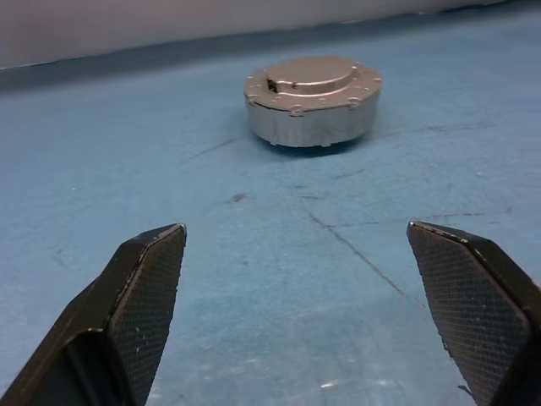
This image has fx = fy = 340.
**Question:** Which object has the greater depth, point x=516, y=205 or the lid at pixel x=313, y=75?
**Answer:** lid at pixel x=313, y=75

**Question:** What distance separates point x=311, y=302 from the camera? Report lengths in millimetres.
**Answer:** 141

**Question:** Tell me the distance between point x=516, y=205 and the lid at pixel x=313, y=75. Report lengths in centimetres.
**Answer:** 14.1

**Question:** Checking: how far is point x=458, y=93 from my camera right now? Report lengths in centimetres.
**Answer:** 27.1

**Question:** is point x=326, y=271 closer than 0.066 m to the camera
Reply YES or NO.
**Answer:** NO.

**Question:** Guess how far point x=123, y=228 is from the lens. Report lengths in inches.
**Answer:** 7.4

